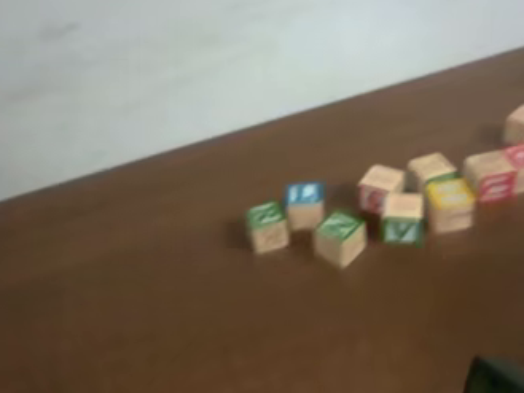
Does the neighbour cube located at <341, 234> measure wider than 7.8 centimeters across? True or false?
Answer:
false
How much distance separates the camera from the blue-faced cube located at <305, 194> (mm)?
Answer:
Maybe 461 millimeters.
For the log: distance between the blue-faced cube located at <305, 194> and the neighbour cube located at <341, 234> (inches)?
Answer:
They're about 2.3 inches apart.
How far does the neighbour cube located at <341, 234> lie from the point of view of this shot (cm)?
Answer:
I'd say 41.8 centimeters.
